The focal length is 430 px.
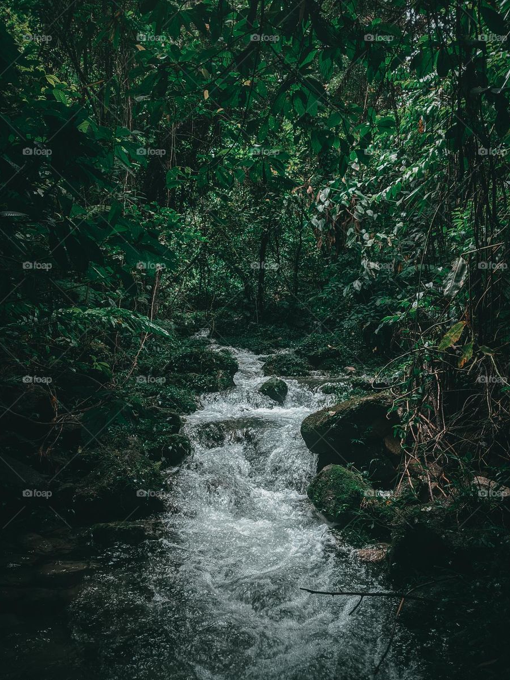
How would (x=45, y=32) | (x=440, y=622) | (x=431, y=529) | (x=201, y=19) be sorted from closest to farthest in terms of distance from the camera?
(x=201, y=19), (x=440, y=622), (x=431, y=529), (x=45, y=32)

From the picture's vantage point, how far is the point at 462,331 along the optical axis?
175 inches

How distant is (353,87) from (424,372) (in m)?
5.12

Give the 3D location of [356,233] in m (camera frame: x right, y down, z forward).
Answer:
(1.89, -1.97, 7.95)

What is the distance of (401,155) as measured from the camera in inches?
238

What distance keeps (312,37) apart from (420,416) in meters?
4.10

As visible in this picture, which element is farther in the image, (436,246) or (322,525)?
(436,246)

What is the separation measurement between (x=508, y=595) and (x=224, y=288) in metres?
14.9

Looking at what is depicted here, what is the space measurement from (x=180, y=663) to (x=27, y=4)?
7039mm

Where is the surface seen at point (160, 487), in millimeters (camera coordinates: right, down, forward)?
(-1307, 2029, 5826)

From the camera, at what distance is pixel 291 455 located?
277 inches

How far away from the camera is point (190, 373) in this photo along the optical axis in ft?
34.7

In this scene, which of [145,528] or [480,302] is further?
[145,528]

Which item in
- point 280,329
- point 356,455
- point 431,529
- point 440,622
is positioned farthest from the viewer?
point 280,329

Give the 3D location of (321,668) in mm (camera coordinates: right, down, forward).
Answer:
(500, 2458, 3145)

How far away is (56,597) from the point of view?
12.1ft

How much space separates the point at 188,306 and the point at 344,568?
10.4 meters

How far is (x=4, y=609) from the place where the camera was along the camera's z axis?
11.3 ft

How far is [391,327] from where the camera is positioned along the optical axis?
9905mm

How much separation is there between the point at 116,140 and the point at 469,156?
191 centimetres

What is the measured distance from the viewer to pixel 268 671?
3118 mm

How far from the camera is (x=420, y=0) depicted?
2.06 m

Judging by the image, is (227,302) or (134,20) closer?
(134,20)
